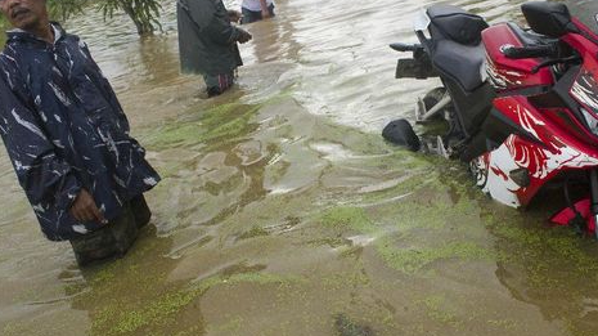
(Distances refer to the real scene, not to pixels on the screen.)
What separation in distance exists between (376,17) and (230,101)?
356cm

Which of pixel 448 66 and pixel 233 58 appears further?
pixel 233 58

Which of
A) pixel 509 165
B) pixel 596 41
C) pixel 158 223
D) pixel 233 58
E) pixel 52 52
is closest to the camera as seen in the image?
pixel 596 41

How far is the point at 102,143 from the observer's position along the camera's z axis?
3.69 metres

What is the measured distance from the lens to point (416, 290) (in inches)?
115

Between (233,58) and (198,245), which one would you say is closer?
(198,245)

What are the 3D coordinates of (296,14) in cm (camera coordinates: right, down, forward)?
(-5, -291, 1228)

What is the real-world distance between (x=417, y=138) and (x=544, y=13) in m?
2.23

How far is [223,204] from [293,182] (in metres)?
0.50

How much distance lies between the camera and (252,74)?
8182 mm

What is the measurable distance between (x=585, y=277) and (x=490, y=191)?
72 centimetres

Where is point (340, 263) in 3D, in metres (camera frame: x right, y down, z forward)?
(0.21, 0.48, 3.29)

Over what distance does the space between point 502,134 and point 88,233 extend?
235 cm

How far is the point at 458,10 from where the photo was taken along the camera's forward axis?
14.0ft

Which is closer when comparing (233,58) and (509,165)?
(509,165)

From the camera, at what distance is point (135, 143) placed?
400cm

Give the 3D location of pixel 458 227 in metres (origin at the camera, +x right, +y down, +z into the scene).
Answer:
(0.84, 0.31, 3.37)

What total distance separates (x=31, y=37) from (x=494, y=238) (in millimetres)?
2633

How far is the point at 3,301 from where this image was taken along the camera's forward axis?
3.71 meters

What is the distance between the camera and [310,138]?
527cm

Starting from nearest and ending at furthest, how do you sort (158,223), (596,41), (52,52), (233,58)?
(596,41), (52,52), (158,223), (233,58)

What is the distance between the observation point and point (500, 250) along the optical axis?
3.07 meters

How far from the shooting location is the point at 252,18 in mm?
12047
